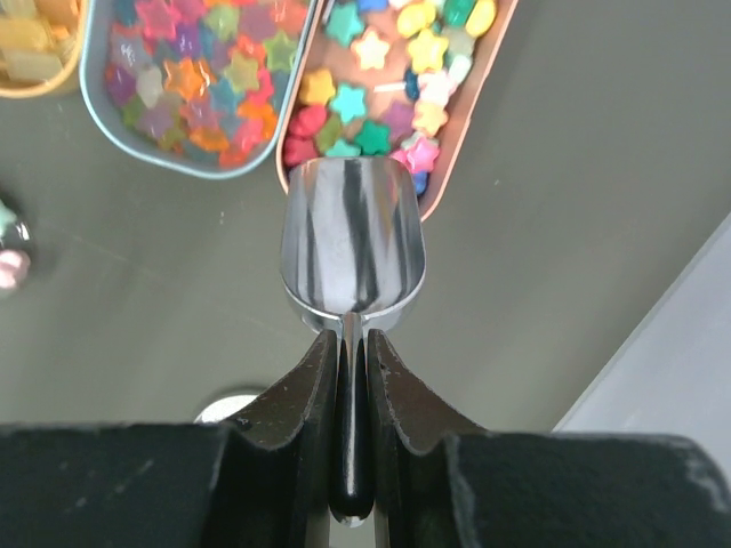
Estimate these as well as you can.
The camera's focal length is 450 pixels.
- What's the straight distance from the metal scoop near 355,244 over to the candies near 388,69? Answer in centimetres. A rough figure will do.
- About 16cm.
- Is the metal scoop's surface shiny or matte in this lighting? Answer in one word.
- Shiny
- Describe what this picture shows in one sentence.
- A black gripper holds a shiny metal scoop over a grey surface, near open containers of small colourful pieces, many of them star-shaped.
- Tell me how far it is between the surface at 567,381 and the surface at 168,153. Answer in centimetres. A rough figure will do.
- About 37cm.
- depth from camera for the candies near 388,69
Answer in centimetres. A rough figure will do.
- About 27cm.
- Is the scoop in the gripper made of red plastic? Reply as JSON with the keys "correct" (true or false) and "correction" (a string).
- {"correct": false, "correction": "The scoop is shiny, silver-coloured metal, not red plastic."}
